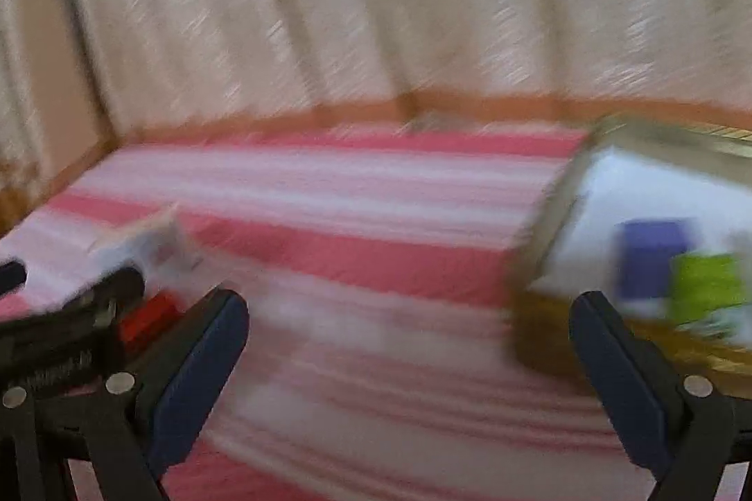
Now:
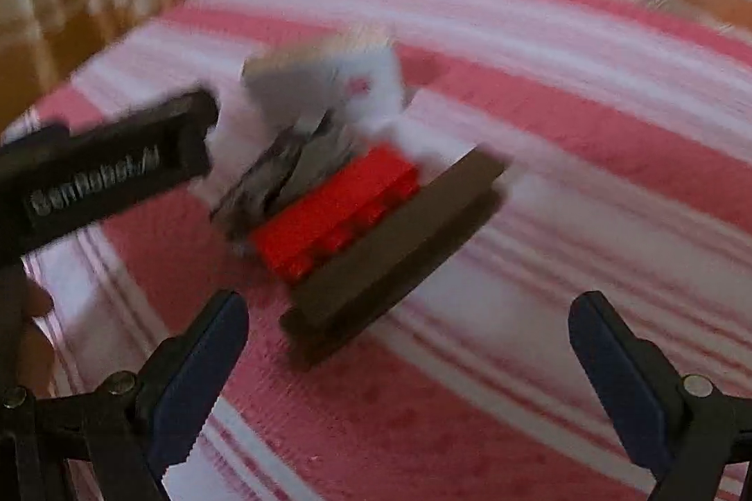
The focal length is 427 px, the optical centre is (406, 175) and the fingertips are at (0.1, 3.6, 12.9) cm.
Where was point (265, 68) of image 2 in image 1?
[105, 247]
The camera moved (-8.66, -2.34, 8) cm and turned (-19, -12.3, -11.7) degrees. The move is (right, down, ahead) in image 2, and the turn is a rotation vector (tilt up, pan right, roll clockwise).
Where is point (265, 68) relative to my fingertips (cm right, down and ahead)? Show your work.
Match in image 1: (105, 247)
Lens distortion: too large to triangulate
Depth ≈ 19.3 cm
Right of the camera ≈ -6.8 cm
Down from the camera ≈ -5.1 cm
Offset = (right, down, depth) - fingertips = (-6.8, -5.1, 19.3) - (0.1, 3.6, 12.9) = (-6.9, -8.7, 6.4) cm
Would the fingertips close on that exact spot? no
